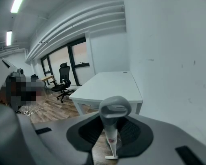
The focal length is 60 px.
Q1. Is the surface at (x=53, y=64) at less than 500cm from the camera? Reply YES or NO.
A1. YES

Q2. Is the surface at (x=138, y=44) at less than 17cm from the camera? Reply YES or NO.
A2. NO

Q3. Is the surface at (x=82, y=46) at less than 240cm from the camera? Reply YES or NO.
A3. YES

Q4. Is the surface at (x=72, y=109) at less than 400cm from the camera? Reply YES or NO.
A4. YES

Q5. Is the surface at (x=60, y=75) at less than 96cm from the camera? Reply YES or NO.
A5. NO

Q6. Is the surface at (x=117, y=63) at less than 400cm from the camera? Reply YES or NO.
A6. YES

